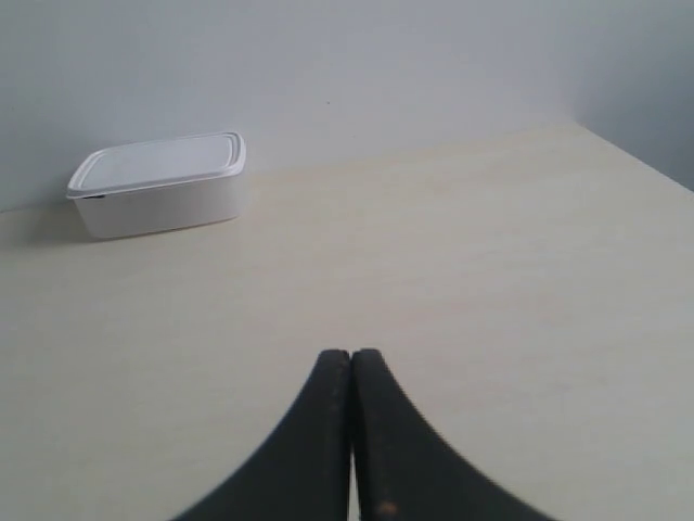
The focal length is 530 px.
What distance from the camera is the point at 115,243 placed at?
0.57 meters

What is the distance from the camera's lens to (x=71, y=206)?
0.67m

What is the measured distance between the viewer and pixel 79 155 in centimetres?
65.2

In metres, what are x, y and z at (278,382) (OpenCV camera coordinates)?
(-0.047, 0.100, 0.377)

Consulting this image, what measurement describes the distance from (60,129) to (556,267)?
563 millimetres

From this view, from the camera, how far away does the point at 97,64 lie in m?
0.60

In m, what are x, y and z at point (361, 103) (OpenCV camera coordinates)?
(0.020, -0.168, 0.661)

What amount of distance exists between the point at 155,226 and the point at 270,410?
0.30 m

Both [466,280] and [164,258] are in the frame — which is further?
[164,258]

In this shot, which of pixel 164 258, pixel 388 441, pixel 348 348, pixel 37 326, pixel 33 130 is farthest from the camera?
pixel 33 130

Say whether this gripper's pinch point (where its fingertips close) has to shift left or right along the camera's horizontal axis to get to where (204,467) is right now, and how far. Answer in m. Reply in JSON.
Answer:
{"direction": "left", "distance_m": 0.087}

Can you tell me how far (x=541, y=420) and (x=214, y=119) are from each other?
49.6cm

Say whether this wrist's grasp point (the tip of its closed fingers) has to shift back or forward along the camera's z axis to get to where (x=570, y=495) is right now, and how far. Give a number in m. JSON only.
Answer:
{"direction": "forward", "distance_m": 0.163}

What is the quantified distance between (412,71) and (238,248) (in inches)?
11.94

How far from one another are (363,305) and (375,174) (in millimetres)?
255

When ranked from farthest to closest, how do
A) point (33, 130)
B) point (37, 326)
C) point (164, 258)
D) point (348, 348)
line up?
point (33, 130), point (164, 258), point (37, 326), point (348, 348)

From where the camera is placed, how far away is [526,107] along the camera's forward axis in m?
0.69

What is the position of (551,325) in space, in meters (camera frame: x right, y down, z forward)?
(0.150, 0.062, 0.393)

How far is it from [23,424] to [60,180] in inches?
15.04

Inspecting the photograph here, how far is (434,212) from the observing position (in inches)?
21.84

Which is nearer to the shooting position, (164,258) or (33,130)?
(164,258)

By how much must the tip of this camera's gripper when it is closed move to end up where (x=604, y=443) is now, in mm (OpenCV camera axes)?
(146, 82, 187)

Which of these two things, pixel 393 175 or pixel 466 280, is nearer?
pixel 466 280

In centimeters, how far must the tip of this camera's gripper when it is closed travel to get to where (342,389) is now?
2.5

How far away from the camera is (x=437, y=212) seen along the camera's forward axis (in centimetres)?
55.4

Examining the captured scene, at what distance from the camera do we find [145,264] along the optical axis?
1.750 ft

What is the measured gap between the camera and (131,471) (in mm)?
328
